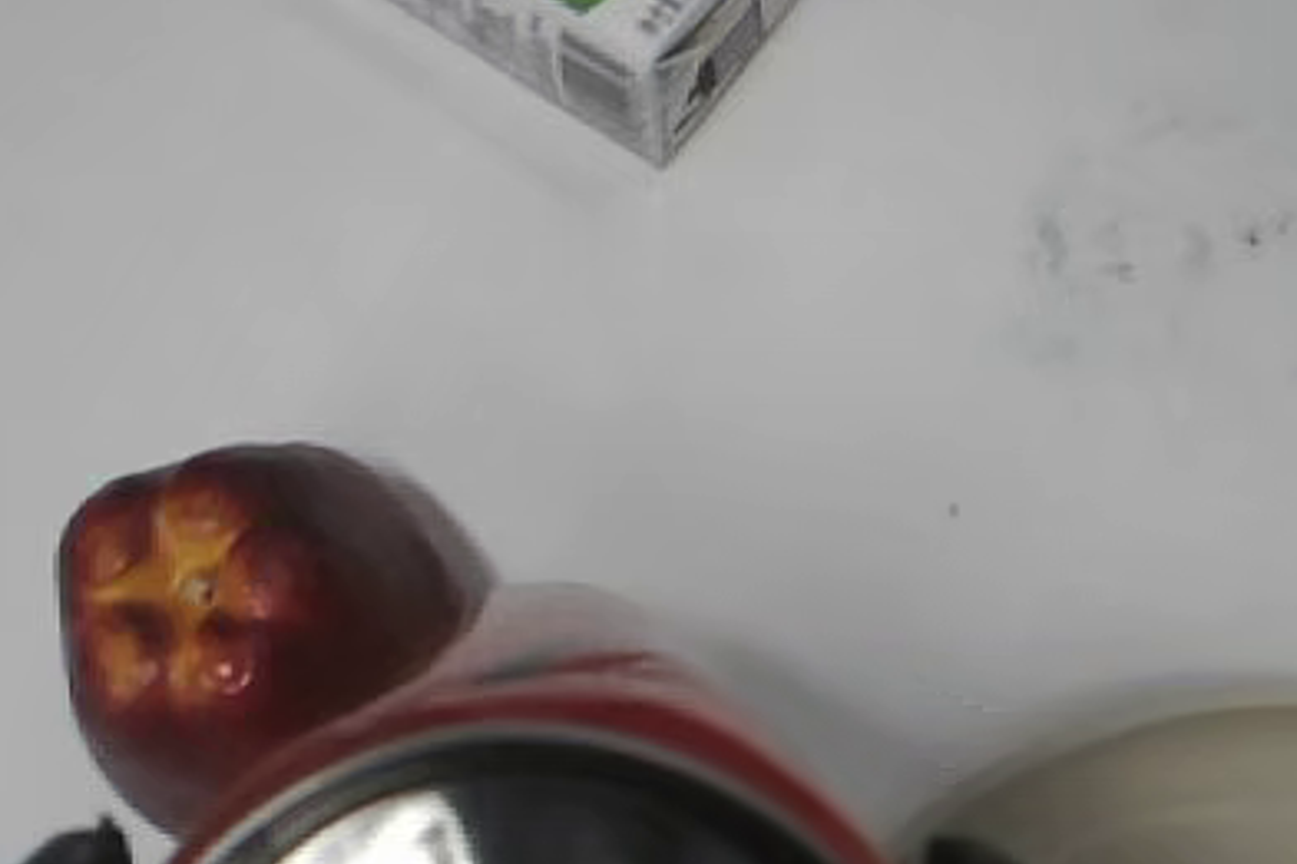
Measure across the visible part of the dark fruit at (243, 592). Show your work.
True size ≈ 7.6 cm
Opposite edges: (72, 712), (404, 481)
Apparent size = √((404 - 72)² + (712 - 481)²) = 404 px
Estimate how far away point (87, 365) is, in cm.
33.3
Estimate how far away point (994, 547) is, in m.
0.299
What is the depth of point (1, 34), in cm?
35.6
